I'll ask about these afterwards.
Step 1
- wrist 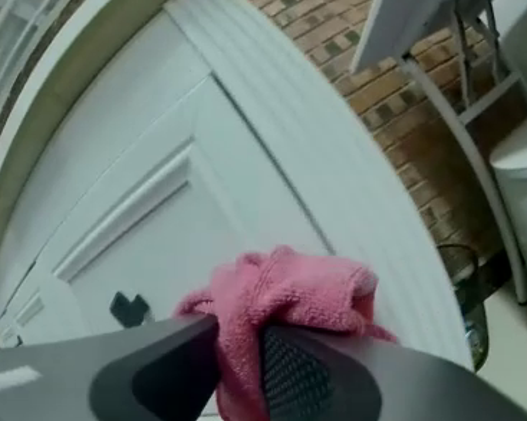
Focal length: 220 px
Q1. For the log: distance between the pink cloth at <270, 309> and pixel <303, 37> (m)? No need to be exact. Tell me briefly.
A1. Looks like 0.75 m.

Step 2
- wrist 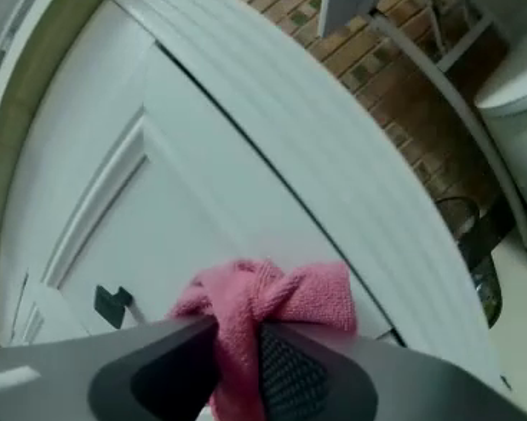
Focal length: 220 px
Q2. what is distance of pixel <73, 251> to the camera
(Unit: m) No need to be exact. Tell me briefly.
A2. It's 0.14 m away.

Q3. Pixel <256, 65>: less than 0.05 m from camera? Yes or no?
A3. no

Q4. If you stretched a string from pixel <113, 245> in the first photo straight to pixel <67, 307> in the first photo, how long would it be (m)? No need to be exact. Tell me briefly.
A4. About 0.13 m, straight-line.

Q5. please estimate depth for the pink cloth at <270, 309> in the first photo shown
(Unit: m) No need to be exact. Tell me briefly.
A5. Looks like 0.09 m.

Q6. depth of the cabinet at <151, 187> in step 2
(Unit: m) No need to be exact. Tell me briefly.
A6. The camera is 0.12 m from the cabinet at <151, 187> in step 2.

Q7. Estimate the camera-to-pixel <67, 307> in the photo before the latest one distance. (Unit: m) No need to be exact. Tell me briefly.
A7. Close to 0.18 m.

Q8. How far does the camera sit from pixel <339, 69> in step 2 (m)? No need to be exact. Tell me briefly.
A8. About 0.52 m from the camera.

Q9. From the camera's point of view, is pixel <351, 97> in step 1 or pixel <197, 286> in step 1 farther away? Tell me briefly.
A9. Pixel <351, 97> in step 1, I'd say.

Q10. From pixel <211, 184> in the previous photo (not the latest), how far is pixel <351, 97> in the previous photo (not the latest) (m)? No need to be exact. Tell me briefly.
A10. roughly 0.59 m

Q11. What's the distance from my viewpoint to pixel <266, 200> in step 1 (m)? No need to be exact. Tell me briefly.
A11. Estimated at 0.13 m.

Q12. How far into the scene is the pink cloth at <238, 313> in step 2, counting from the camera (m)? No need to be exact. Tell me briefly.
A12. I'd estimate 0.09 m.

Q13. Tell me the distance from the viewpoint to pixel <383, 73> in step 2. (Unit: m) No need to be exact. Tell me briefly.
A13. The camera is 0.50 m from pixel <383, 73> in step 2.

